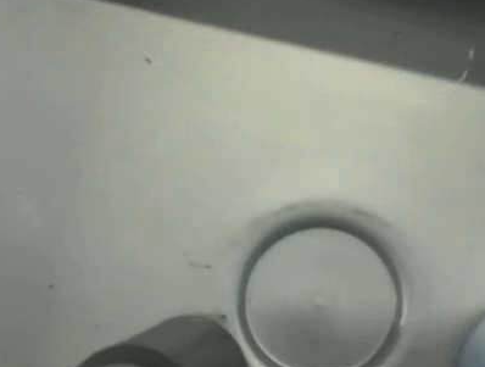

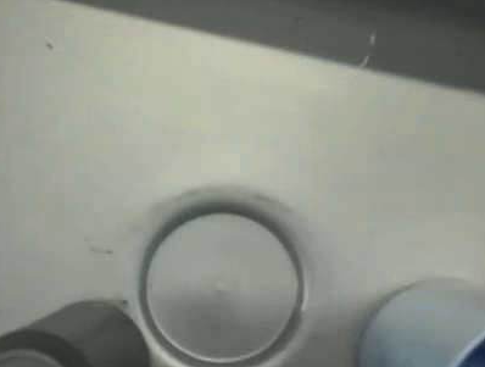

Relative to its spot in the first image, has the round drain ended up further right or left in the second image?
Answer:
left
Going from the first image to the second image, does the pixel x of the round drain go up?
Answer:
no
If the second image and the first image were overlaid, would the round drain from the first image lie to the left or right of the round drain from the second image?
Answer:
right
